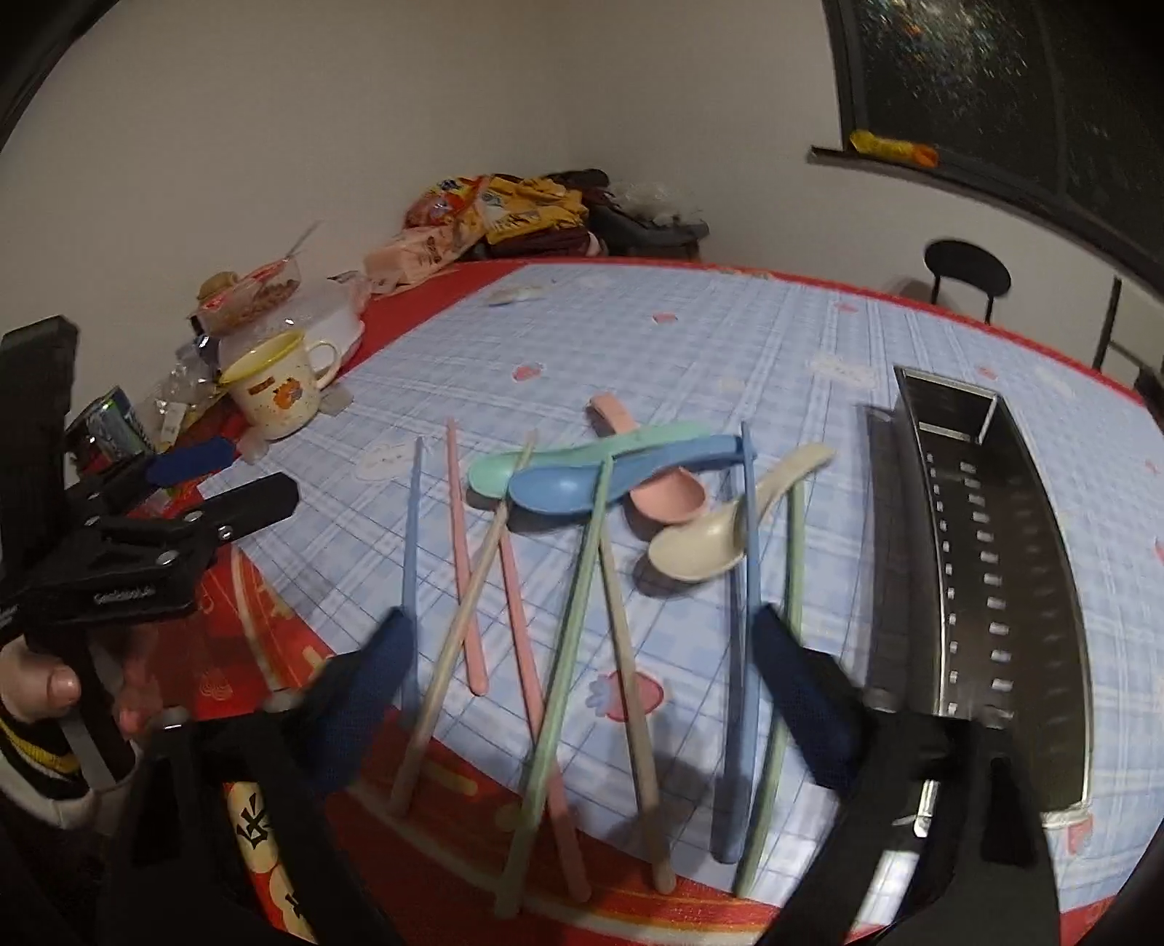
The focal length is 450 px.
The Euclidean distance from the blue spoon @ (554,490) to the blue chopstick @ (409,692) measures 127 millimeters.
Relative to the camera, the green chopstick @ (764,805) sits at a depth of 122 millimeters.
